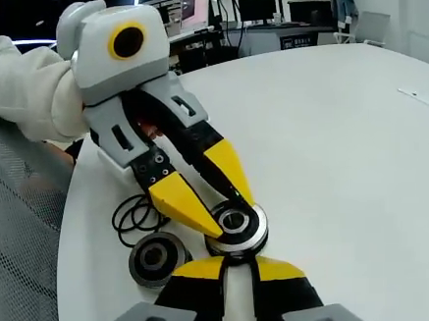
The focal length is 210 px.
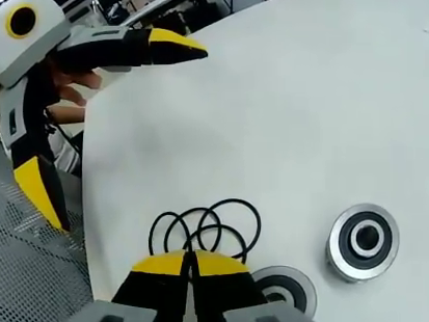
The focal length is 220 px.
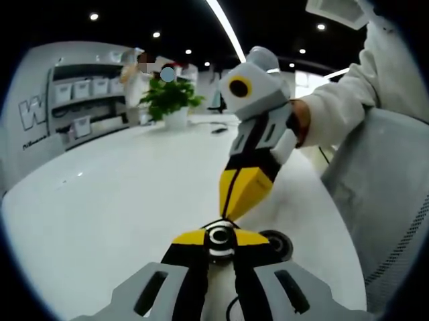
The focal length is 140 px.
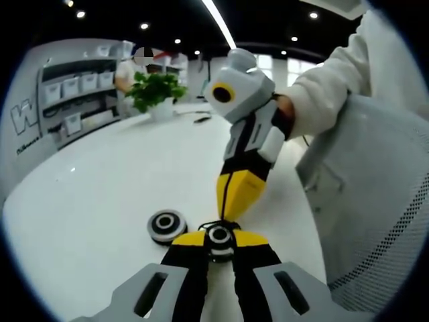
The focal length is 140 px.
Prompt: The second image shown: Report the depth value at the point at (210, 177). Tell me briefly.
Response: The camera is 0.174 m from the point at (210, 177).

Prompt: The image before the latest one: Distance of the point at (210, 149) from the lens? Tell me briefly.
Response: 0.418 m or so.

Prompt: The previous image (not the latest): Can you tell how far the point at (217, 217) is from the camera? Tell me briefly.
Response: It's about 0.170 m away.

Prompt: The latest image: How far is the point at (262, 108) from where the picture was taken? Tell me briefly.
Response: 0.150 m, roughly.

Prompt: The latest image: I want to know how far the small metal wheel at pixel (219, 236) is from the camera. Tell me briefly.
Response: The camera is 0.122 m from the small metal wheel at pixel (219, 236).

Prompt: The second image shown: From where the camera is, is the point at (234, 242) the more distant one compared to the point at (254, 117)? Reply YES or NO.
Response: NO

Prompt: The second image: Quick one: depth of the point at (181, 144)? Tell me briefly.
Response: The point at (181, 144) sits about 0.214 m away.

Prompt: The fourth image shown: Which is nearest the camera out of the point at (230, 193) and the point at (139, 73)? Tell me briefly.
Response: The point at (230, 193) is closest.

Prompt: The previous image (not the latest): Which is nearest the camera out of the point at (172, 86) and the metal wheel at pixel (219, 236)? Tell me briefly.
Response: Should be the metal wheel at pixel (219, 236).

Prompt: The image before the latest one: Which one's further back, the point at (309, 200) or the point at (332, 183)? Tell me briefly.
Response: The point at (332, 183).

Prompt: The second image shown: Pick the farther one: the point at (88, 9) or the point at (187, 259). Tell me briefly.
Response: My answer is the point at (88, 9).

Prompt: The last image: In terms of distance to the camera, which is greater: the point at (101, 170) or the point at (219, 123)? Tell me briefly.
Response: The point at (219, 123) is the farther one.

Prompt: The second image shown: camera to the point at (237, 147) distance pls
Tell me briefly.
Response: It's about 0.185 m away.

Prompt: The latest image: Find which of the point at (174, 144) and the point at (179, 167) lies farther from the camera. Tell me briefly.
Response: Farther: the point at (174, 144)

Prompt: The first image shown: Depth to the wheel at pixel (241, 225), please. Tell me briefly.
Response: 0.120 m from the camera.

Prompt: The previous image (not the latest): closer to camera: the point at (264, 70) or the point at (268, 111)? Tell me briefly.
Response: The point at (264, 70) is nearer the lens.

